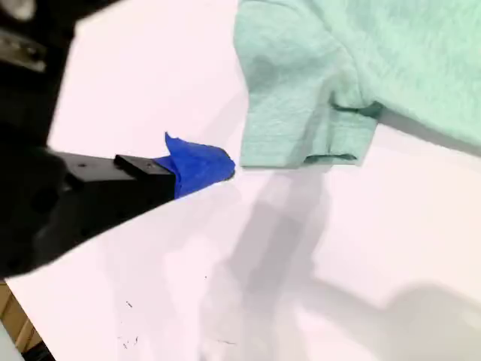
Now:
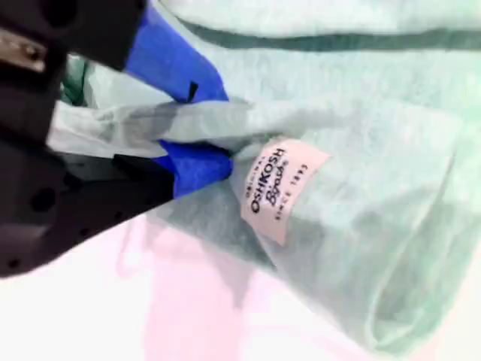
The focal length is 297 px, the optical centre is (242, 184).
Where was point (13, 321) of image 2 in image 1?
[207, 274]
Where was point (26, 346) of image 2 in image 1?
[240, 311]
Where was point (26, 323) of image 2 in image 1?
[245, 280]
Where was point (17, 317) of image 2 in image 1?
[221, 269]
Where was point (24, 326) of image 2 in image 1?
[239, 283]
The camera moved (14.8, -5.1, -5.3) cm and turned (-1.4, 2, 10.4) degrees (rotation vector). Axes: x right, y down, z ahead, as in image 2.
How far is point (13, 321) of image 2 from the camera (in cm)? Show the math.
Match in image 1: (207, 274)
Lens distortion: small
With the camera's turn undone = (207, 274) rotated by (1.4, -2, -10.4) degrees = (213, 272)
Shift in x = 213 - 13 = 200 px
Pixels from centre = 213 - 242 = -29 px
Depth = (focal length * move right - pixels from centre * move ahead) / shift = (297 * 14.8 - (-29) * (-5.3)) / 200 = (4395.6 - 153.7) / 200 = 4241.9 / 200 = 21.2 cm
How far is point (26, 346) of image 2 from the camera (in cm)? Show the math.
Match in image 1: (240, 311)
Lens distortion: small
With the camera's turn undone = (240, 311) rotated by (1.4, -2, -10.4) degrees = (252, 302)
Shift in x = 252 - 26 = 226 px
Pixels from centre = 252 - 242 = 10 px
Depth = (focal length * move right - pixels from centre * move ahead) / shift = (297 * 14.8 - 10 * (-5.3)) / 226 = (4395.6 - (-53)) / 226 = 4448.6 / 226 = 19.7 cm
